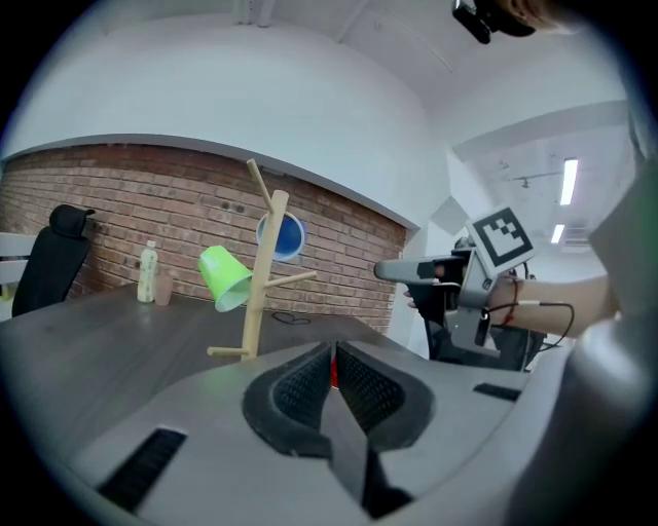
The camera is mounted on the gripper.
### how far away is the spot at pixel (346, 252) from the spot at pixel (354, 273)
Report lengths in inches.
5.4 in.

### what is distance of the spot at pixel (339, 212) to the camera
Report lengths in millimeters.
860 mm.

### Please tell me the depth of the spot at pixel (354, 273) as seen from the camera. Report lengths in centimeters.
91.2 cm.

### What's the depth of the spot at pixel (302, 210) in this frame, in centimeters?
77.2 cm.

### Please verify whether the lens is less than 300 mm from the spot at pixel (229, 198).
Nope.

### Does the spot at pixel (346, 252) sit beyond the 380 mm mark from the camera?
Yep.

